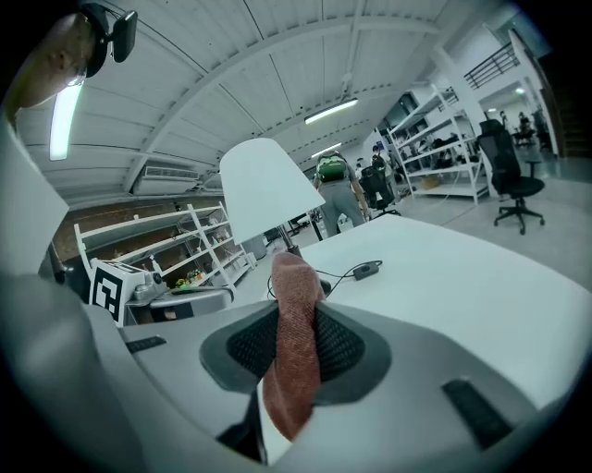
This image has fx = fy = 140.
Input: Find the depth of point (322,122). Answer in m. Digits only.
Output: 3.273
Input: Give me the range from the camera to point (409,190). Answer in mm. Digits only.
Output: 3593
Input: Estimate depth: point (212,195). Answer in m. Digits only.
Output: 3.964
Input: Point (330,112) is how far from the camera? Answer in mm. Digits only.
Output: 2291
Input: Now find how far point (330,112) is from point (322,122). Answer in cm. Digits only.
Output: 116.5
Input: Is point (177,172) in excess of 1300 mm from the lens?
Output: yes
